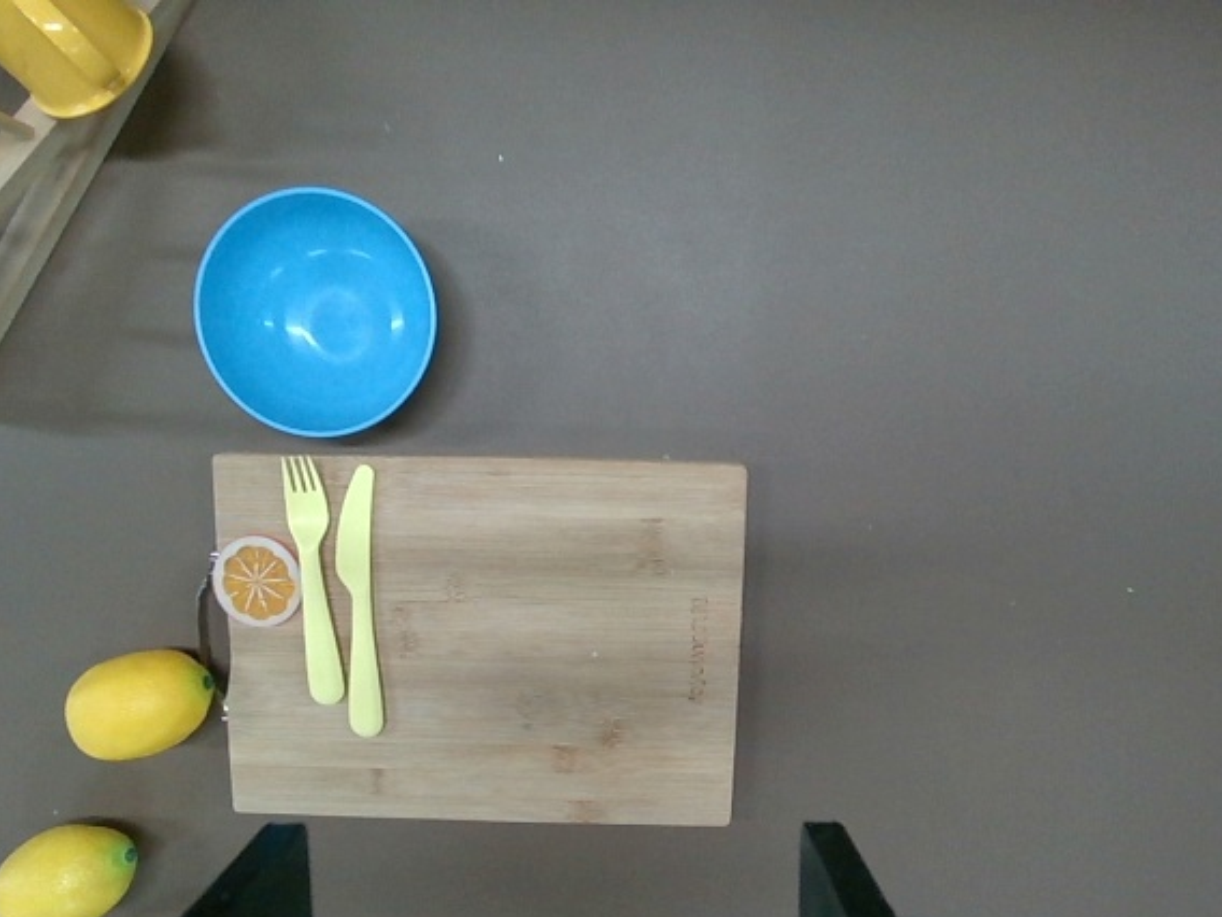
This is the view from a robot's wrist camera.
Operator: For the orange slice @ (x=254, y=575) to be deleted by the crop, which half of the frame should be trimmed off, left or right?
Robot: Left
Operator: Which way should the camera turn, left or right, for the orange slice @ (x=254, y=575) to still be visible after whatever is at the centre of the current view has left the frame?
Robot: Left
